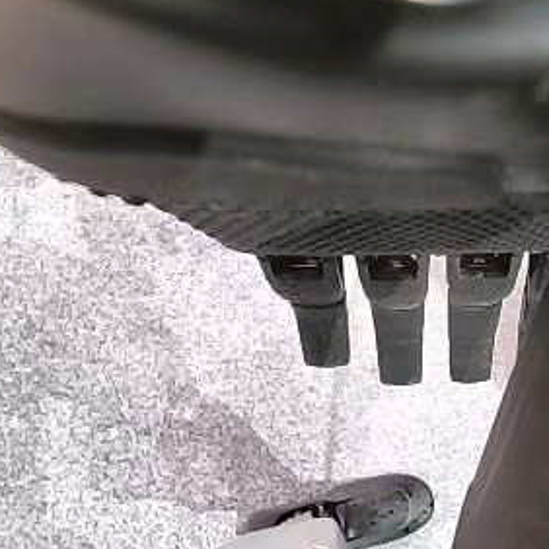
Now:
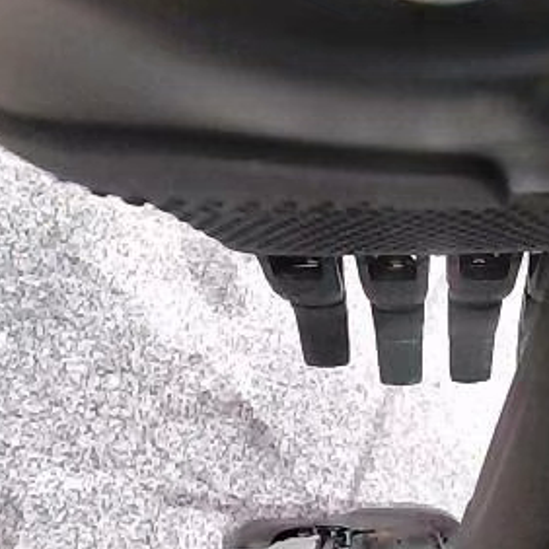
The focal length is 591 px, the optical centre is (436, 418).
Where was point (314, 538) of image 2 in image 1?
[307, 513]
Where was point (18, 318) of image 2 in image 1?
[23, 401]
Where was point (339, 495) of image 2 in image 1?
[317, 477]
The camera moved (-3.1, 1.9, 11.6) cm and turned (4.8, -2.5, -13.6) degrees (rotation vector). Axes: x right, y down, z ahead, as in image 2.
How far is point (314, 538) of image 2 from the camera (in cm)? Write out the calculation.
Same point in image 1: (307, 513)
Lens distortion: small
Corrected for the turn = (307, 513) rotated by (-4.8, 2.5, 13.6) degrees = (307, 533)
Parallax in x = 307 − 314 = -7 px, too small to triangulate
Depth ≈ 42.4 cm
